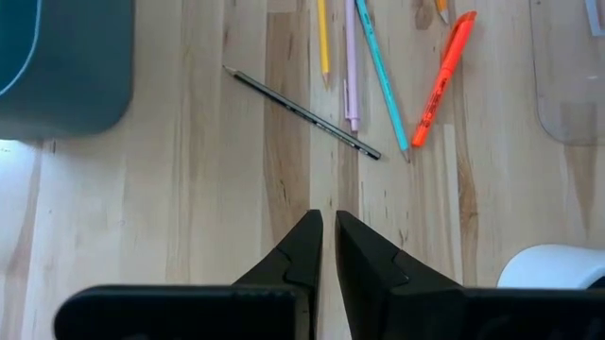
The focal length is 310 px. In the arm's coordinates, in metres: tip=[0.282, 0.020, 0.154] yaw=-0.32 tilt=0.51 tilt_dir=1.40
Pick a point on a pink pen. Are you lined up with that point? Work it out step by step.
Pink pen: at (352, 114)
Going straight down, the gripper lands at: (332, 223)
Error right in the image ≈ 0.020 m
Error up in the image ≈ 0.099 m
Image right, in the arm's axes = (cos(yaw), sin(yaw)) = (cos(-0.32), sin(-0.32)) = (0.949, -0.315)
Image up, in the arm's axes = (-sin(yaw), cos(yaw)) = (0.315, 0.949)
Move = error right × image right + error up × image up = 0.020 × (0.949, -0.315) + 0.099 × (0.315, 0.949) = (0.050, 0.088) m
New position = tip + move = (0.282, 0.020) + (0.050, 0.088) = (0.332, 0.108) m
Length of the move = √(0.050² + 0.088²) = 0.101 m
Lined up (within 0.02 m)? 0.101 ≥ 0.02, so no
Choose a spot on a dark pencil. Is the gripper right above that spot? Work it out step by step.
Dark pencil: at (271, 94)
Going straight down, the gripper lands at: (332, 223)
Error right in the image ≈ -0.055 m
Error up in the image ≈ 0.121 m
Image right, in the arm's axes = (cos(yaw), sin(yaw)) = (cos(-0.32), sin(-0.32)) = (0.949, -0.315)
Image up, in the arm's axes = (-sin(yaw), cos(yaw)) = (0.315, 0.949)
Move = error right × image right + error up × image up = -0.055 × (0.949, -0.315) + 0.121 × (0.315, 0.949) = (-0.014, 0.132) m
New position = tip + move = (0.282, 0.020) + (-0.014, 0.132) = (0.268, 0.152) m
Length of the move = √((-0.014)² + 0.132²) = 0.133 m
Lined up (within 0.02 m)? 0.133 ≥ 0.02, so no
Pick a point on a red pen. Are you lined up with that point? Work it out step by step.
Red pen: at (463, 27)
Going straight down, the gripper lands at: (332, 223)
Error right in the image ≈ 0.123 m
Error up in the image ≈ 0.177 m
Image right, in the arm's axes = (cos(yaw), sin(yaw)) = (cos(-0.32), sin(-0.32)) = (0.949, -0.315)
Image up, in the arm's axes = (-sin(yaw), cos(yaw)) = (0.315, 0.949)
Move = error right × image right + error up × image up = 0.123 × (0.949, -0.315) + 0.177 × (0.315, 0.949) = (0.172, 0.129) m
New position = tip + move = (0.282, 0.020) + (0.172, 0.129) = (0.454, 0.149) m
Length of the move = √(0.172² + 0.129²) = 0.215 m
Lined up (within 0.02 m)? 0.215 ≥ 0.02, so no
